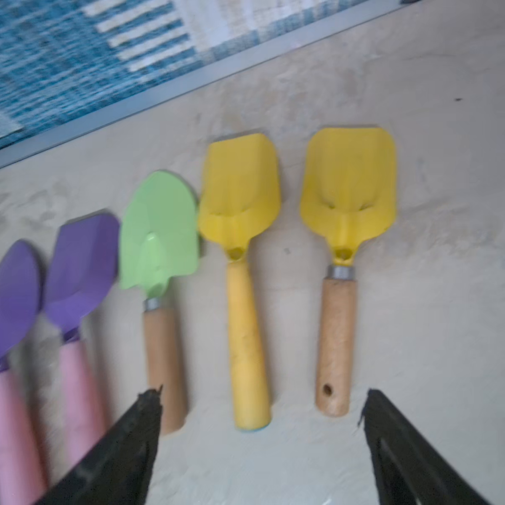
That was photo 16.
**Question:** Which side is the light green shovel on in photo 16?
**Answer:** left

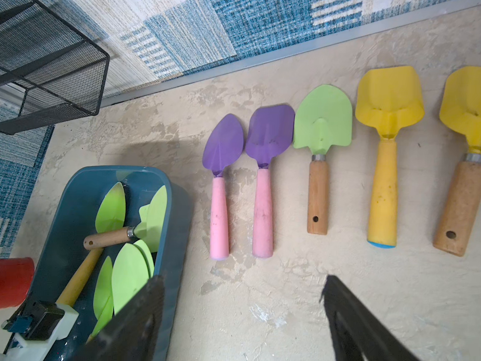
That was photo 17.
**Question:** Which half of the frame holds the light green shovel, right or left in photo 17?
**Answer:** right

